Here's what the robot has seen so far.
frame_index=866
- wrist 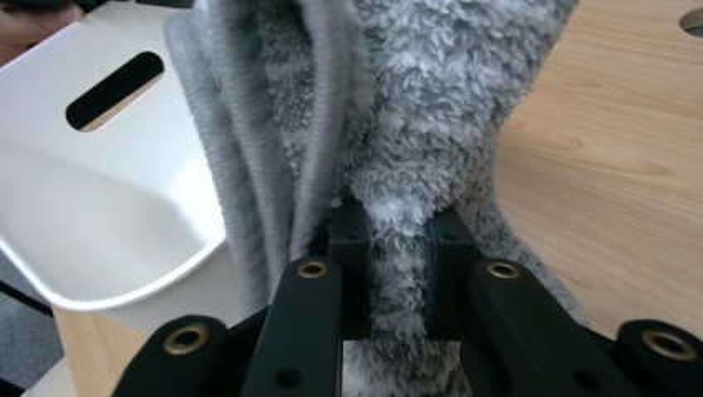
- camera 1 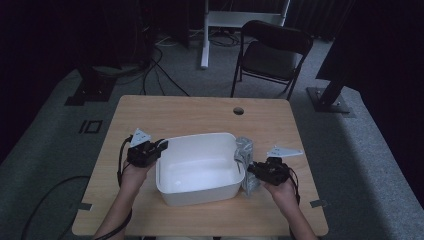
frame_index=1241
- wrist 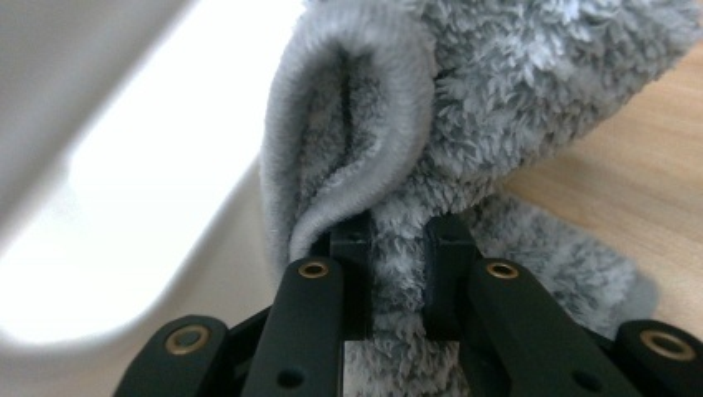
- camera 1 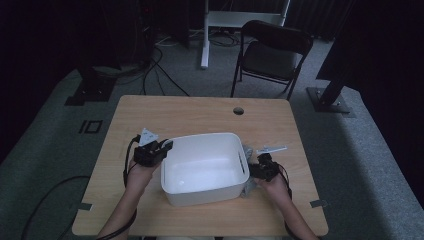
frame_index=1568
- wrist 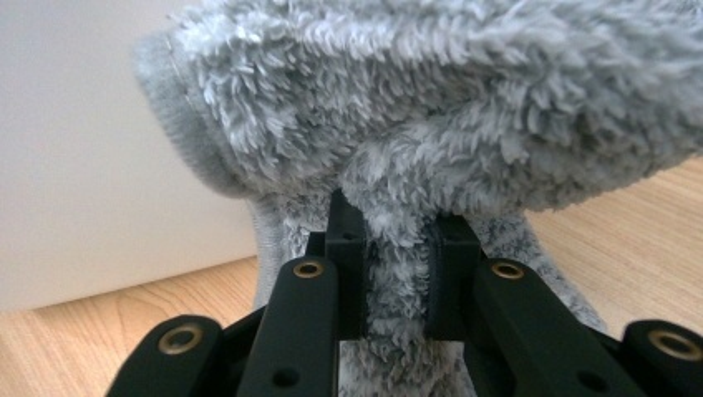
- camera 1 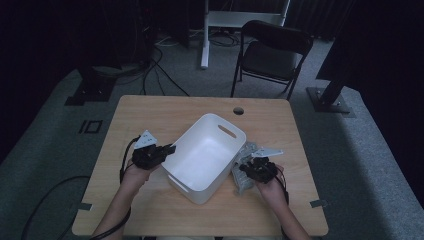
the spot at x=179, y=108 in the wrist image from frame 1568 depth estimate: 3.1 inches
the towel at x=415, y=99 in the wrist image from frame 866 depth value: 3.5 inches
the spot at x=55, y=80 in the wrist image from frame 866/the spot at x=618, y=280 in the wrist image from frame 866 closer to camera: the spot at x=618, y=280 in the wrist image from frame 866
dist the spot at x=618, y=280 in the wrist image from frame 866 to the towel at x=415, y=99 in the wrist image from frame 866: 6.9 inches
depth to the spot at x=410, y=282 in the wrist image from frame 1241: 3.4 inches
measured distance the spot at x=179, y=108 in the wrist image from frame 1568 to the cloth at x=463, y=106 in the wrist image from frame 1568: 2.4 inches
